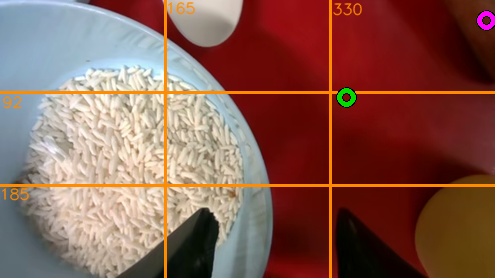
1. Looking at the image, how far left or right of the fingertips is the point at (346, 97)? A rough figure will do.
3cm to the right
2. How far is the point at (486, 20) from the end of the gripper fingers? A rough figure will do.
11cm
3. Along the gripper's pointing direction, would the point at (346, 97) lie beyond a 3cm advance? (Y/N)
Y
